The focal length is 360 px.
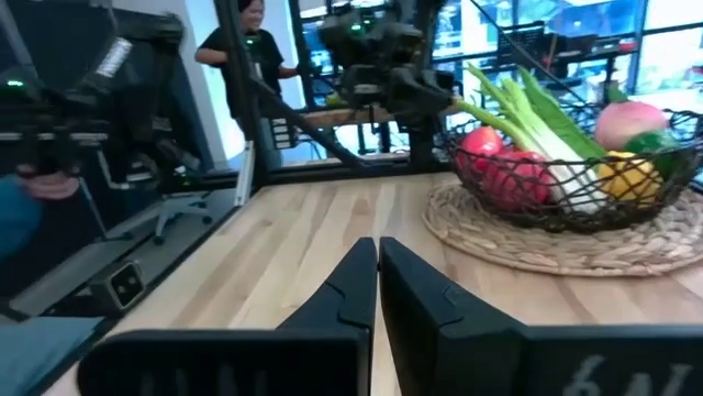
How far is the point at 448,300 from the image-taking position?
0.224ft

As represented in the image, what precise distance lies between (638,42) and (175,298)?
4.692 metres

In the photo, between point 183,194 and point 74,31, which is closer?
point 183,194

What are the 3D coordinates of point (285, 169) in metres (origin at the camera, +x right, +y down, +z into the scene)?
(-0.150, -0.069, 0.808)

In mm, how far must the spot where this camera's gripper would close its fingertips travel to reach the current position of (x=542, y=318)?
289

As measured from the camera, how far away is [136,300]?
42.3 centimetres

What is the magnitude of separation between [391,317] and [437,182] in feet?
2.025

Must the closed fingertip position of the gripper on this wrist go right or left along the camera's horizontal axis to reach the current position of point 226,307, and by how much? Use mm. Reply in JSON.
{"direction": "left", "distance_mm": 148}

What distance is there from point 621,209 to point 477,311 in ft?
1.390

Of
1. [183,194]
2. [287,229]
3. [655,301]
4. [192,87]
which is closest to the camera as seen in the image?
[655,301]

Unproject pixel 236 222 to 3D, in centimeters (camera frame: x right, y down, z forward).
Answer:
(-19.6, 3.7, 61.5)

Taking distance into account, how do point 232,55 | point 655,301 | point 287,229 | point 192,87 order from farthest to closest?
point 192,87, point 232,55, point 287,229, point 655,301

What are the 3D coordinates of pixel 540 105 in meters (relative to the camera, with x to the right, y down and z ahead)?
(0.288, -0.146, 0.548)

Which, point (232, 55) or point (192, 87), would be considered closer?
point (232, 55)

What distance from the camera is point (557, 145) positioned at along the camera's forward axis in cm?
48.5

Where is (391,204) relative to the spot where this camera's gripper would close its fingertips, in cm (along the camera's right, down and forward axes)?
(5.6, -1.3, 50.6)

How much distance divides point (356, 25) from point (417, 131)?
291mm

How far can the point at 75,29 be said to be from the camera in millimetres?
2360

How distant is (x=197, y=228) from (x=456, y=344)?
2.039 ft

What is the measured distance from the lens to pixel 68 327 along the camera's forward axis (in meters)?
0.393

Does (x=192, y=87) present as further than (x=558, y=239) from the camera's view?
Yes

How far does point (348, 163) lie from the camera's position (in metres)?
0.781

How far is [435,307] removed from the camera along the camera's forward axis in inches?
2.59

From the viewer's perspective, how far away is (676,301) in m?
0.330

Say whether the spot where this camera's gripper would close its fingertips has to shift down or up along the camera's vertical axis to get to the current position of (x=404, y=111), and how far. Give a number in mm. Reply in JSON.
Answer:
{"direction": "up", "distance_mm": 131}

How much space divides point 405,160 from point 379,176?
2.76 inches

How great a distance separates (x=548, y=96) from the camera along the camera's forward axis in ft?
1.796
